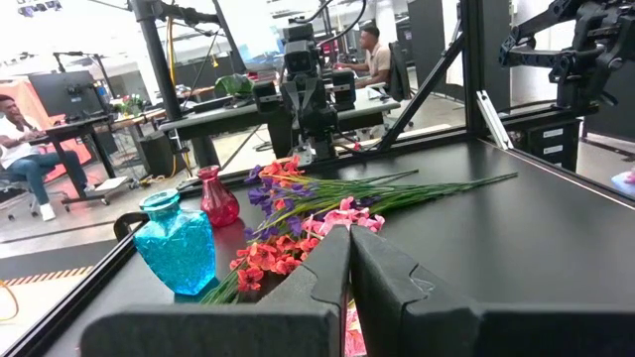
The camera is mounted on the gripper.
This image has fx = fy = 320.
Operator: Report the point-to-point distance between pixel <500, 236> and pixel <468, 223>. Give it in inches. A rough figure will do.
Robot: 2 inches.
Operator: What's the depth to pixel <39, 260>? Give it in inches. A rough figure will do.
Robot: 99 inches.
Operator: How much distance separates the camera from pixel <235, 217>? Give it in inches. A rough figure will do.
Robot: 23 inches.
Operator: Compute the depth of pixel <500, 236> in camera coordinates. Give it in inches. A rough figure will do.
Robot: 15 inches.
Operator: Quick check: how far is pixel <39, 260> from pixel <235, 217>? Give it in inches. A rough figure will do.
Robot: 114 inches.
